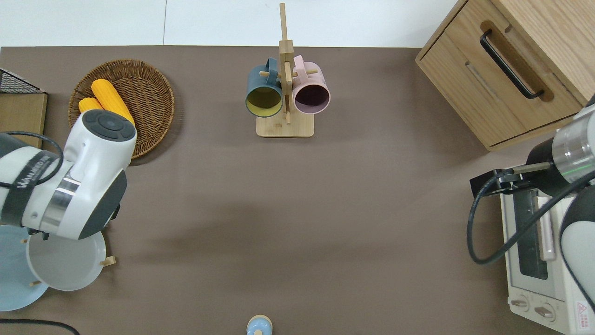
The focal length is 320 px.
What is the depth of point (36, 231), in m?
0.57
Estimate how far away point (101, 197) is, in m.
0.42
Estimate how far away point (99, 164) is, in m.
0.42
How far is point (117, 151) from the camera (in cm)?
44.0
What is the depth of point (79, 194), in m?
0.40
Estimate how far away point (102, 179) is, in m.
0.42
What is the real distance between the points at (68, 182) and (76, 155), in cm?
5.4
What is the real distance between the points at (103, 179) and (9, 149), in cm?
10.3
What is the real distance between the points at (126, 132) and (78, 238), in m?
0.15
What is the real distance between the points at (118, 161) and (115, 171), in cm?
1.5
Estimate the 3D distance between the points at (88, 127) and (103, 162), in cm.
4.9
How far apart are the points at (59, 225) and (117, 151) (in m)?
0.11
